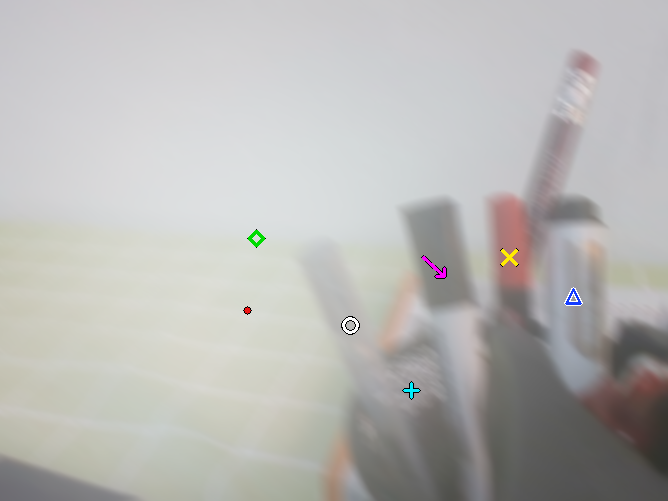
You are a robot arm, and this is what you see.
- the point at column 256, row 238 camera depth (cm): 55
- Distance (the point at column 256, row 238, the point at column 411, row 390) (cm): 37
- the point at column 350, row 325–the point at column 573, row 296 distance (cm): 7
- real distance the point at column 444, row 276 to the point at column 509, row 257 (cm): 3
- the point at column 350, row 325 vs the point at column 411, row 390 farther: point at column 411, row 390
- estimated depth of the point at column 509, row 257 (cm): 18
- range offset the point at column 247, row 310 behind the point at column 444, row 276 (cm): 27
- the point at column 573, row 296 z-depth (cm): 18
